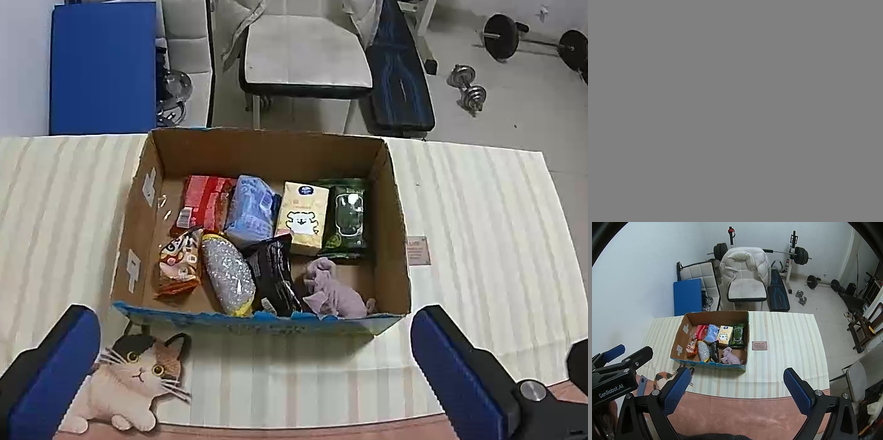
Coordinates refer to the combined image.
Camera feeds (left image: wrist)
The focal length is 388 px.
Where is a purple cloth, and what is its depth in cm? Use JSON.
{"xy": [330, 288], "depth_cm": 47.4}
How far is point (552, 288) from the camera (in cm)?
52.3
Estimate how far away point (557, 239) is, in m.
0.571
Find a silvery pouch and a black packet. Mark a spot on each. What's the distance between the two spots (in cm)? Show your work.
Silvery pouch: at (229, 275), depth: about 49.5 cm
Black packet: at (273, 272), depth: about 48.8 cm
Difference across the image: about 5.7 cm
Depth difference = 49.5 - 48.8 = 0.7 cm
Total distance = sqrt(difference across the image^2 + depth difference^2) = sqrt(5.7^2 + 0.7^2) = 5.7 cm
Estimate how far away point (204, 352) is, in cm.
48.0
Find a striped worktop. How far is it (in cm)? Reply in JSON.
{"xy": [29, 221], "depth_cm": 56.8}
